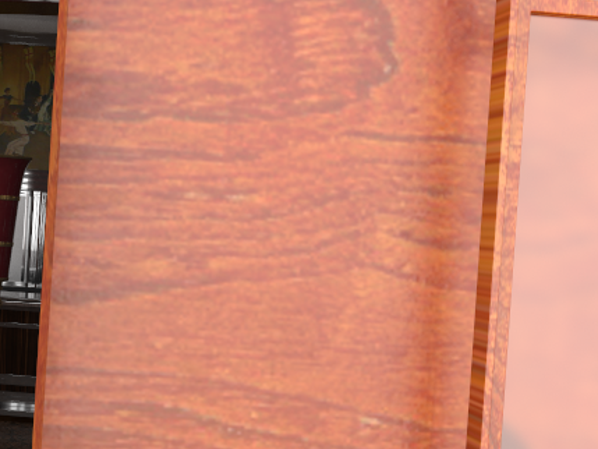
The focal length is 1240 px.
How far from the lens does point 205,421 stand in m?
1.30

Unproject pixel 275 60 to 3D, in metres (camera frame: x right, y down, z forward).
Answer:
(-0.03, -0.17, 1.31)

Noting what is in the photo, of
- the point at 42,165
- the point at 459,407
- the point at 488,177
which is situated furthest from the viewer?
the point at 42,165

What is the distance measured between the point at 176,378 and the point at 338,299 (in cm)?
19

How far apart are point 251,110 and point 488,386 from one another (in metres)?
0.37

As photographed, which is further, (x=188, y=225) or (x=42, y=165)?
(x=42, y=165)

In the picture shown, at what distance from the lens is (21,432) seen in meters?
9.64

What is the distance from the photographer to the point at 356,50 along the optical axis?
133cm

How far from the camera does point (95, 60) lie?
1282mm

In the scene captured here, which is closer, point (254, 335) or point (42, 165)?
point (254, 335)

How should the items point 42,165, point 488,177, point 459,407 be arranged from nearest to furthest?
1. point 488,177
2. point 459,407
3. point 42,165

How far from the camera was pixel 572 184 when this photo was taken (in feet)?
4.16

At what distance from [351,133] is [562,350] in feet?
1.01

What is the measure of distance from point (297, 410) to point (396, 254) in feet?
0.65

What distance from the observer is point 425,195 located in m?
1.34

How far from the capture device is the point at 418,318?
1.34 meters

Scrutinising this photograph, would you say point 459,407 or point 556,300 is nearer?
point 556,300

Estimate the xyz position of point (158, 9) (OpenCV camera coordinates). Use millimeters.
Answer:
(-148, -226, 1293)

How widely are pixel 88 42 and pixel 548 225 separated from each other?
0.50 meters

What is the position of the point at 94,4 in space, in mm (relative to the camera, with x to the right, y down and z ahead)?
(-214, -230, 1281)

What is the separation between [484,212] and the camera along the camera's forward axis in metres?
1.26

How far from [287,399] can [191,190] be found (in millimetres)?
245

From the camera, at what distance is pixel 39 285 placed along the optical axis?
13.0 meters
